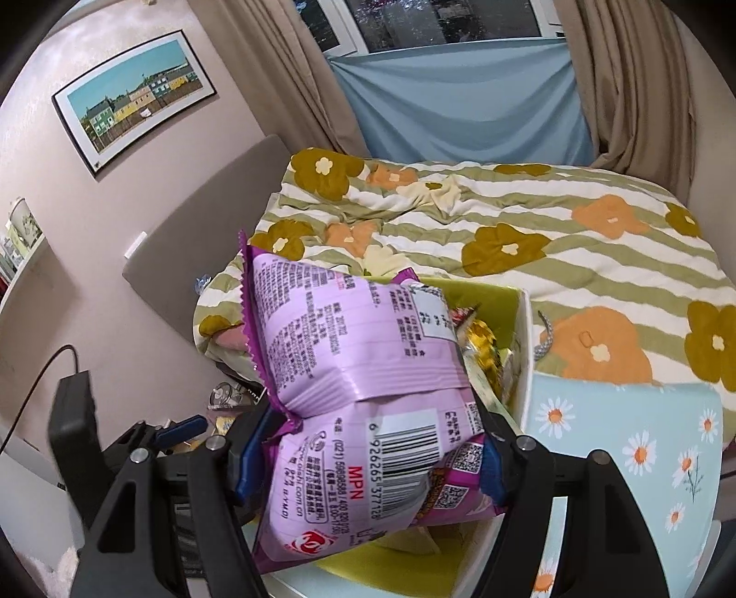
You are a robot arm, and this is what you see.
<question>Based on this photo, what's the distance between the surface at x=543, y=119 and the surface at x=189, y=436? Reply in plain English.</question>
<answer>The surface at x=189, y=436 lies at a distance from the surface at x=543, y=119 of about 1.597 m.</answer>
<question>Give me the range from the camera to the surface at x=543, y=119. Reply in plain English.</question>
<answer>The distance between the lens and the surface at x=543, y=119 is 0.905 m.</answer>
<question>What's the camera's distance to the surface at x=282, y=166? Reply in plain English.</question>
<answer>In camera coordinates, the surface at x=282, y=166 has a depth of 1.327 m.</answer>
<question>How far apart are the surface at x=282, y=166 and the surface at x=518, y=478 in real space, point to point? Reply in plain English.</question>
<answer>The segment joining the surface at x=282, y=166 and the surface at x=518, y=478 has a length of 1.603 m.</answer>
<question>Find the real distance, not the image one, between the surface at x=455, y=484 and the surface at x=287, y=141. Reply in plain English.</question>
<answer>The actual distance between the surface at x=455, y=484 and the surface at x=287, y=141 is close to 1.683 m.</answer>
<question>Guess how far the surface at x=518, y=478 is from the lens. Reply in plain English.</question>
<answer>In this image, the depth of the surface at x=518, y=478 is roughly 0.062 m.</answer>
